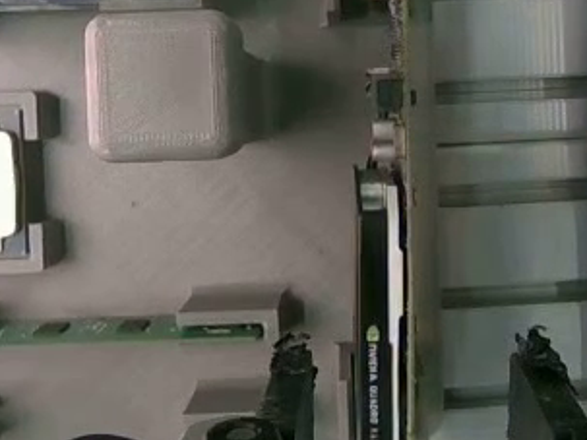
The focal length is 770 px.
Operator: How far away does the grey block at (163, 80) sit from the point where this was shot?
Robot: 14.7 centimetres
Operator: Is it more than 30 centimetres from the camera to the gpu at (384, 314)? True or false?
Robot: False
Operator: Depth estimate for the surface at (59, 270), please.
Robot: 30.1 centimetres
Operator: how far away is the surface at (12, 2) from the camera in this shot
Robot: 26.5 centimetres
Operator: For the log: distance between the surface at (59, 270) and the gpu at (384, 314)?
Robot: 14.1 centimetres
Operator: Judge whether the surface at (210, 305) lies more than 16 centimetres away from the camera. True or false?
Robot: True
